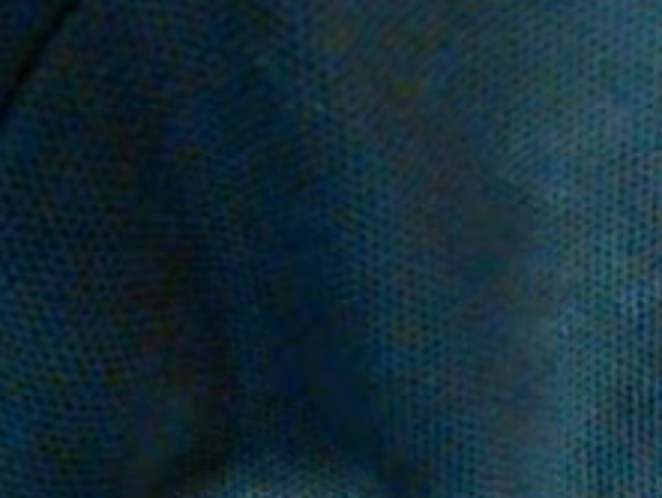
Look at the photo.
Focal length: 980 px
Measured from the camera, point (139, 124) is 8.9 centimetres away.
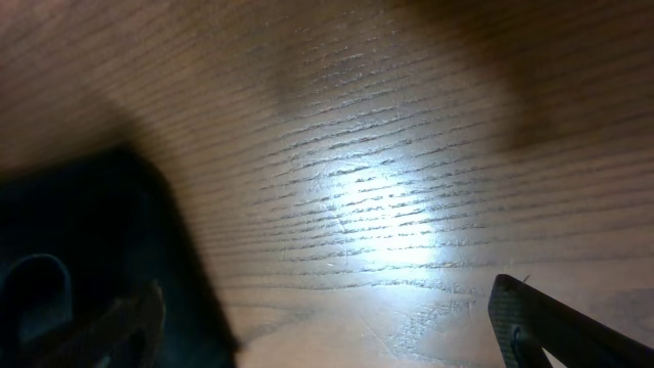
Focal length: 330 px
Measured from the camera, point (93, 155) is 17.5 centimetres away.
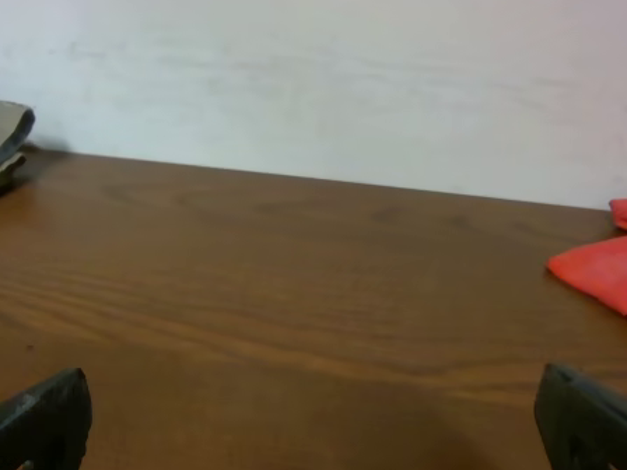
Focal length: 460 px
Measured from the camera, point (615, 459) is 7.2 centimetres away.
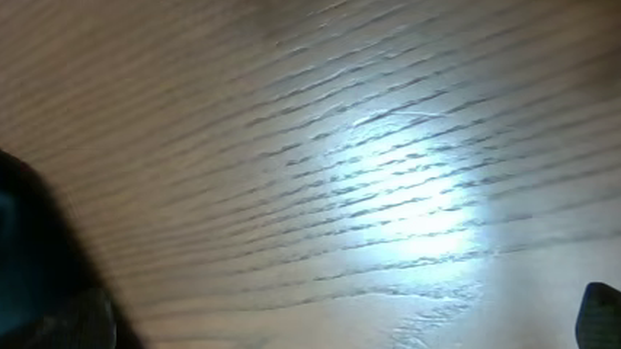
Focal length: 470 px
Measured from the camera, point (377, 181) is 15.2 centimetres away.
